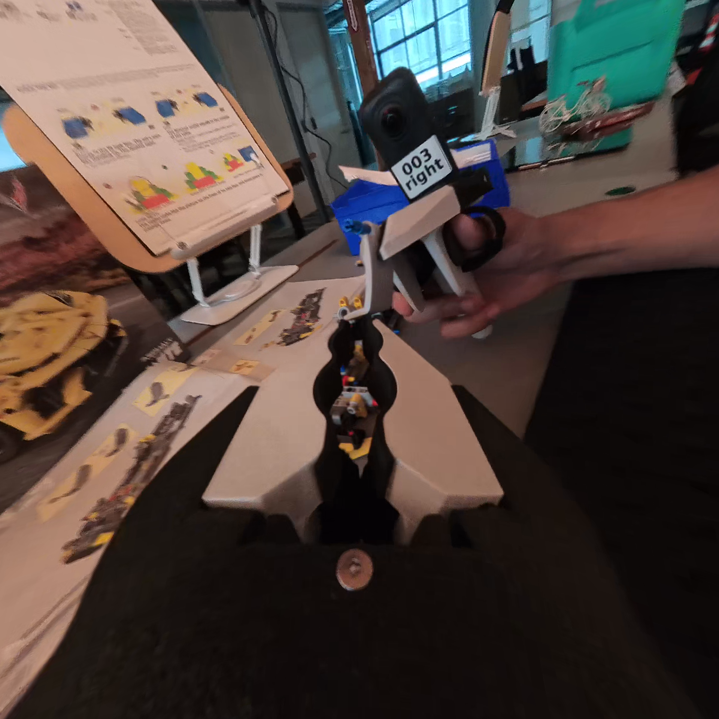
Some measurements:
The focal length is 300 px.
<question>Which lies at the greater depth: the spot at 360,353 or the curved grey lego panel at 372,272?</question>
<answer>The spot at 360,353 is further.</answer>
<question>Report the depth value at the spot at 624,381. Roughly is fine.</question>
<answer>It's roughly 19 centimeters from the lens.</answer>
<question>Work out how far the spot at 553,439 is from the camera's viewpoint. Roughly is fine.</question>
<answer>18 centimeters.</answer>
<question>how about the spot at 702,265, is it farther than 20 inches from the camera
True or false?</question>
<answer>false</answer>
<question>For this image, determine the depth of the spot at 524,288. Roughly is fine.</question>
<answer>I'd estimate 26 centimeters.</answer>
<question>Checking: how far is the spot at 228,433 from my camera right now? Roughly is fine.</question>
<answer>About 8 centimeters from the camera.</answer>
